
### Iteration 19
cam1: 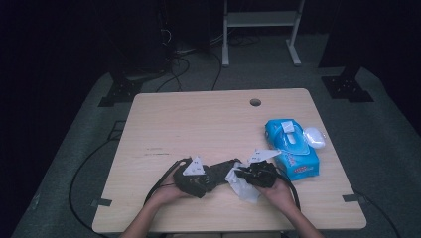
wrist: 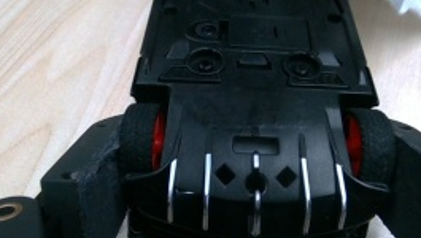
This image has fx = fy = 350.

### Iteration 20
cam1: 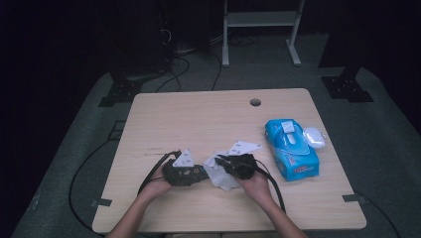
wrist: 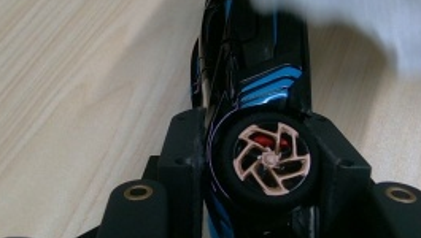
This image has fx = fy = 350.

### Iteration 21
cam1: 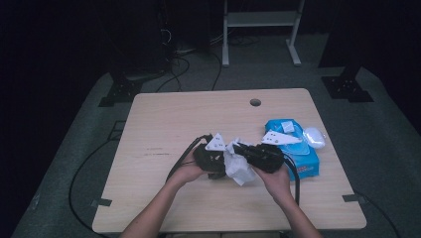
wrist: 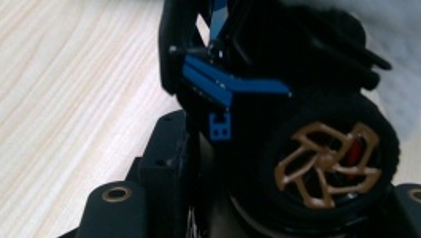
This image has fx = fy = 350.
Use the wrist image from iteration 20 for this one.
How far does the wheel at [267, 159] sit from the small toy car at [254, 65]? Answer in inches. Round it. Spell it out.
one inch
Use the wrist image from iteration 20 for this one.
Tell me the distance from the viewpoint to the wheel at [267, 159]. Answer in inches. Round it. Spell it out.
three inches
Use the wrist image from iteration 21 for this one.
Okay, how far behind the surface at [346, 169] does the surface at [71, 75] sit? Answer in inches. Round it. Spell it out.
seven inches
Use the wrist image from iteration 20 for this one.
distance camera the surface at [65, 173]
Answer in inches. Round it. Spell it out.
six inches
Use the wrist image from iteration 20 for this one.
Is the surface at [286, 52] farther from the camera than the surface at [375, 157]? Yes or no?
no
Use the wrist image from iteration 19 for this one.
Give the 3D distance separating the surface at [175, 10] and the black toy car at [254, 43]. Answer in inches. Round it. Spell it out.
one inch
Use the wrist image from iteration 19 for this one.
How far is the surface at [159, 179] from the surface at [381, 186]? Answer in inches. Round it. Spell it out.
two inches
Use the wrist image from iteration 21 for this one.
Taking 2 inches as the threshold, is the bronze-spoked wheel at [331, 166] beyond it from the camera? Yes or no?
yes
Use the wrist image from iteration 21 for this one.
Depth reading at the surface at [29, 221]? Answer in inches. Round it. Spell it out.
seven inches
